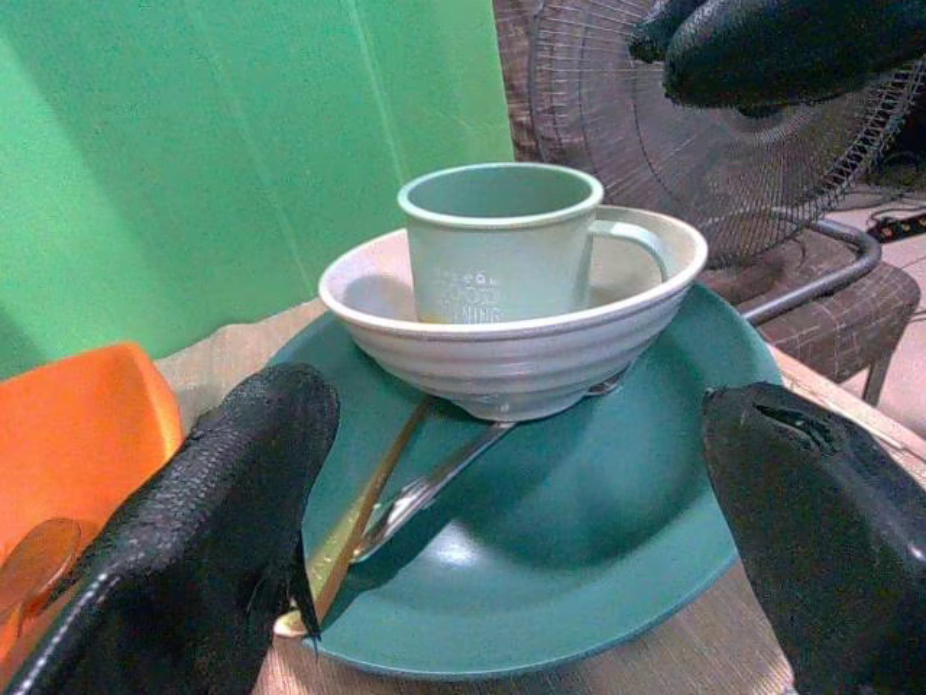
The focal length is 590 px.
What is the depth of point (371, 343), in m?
0.206
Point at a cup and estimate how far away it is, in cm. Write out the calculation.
Location: (499, 232)
Opposite edges: (409, 256), (624, 223)
Apparent size = √((624 - 409)² + (256 - 223)²) = 218 px
Physical size ≈ 8.4 cm
Distance from the camera = focal length · physical size / apparent size = 590 · 8.4 / 218 = 22.7 cm
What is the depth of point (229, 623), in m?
0.067
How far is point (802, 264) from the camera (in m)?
0.719
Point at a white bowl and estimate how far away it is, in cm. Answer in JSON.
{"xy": [518, 369], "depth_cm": 19.2}
